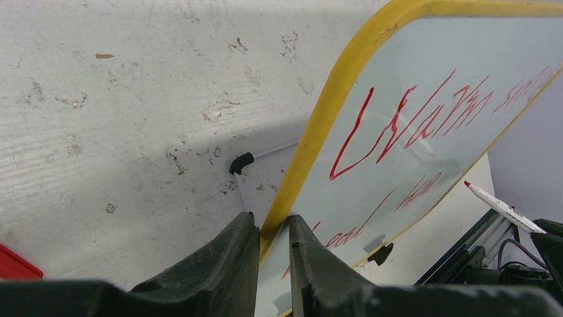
Seen from the wrist camera, if a straight sideways move brings the gripper against the white marker @ (523, 222), which side of the white marker @ (523, 222), right or left, stays untouched?
=> right
Suppose the lens faces south horizontally: is the white marker @ (523, 222) more to the east or west of the image centre?
=> west
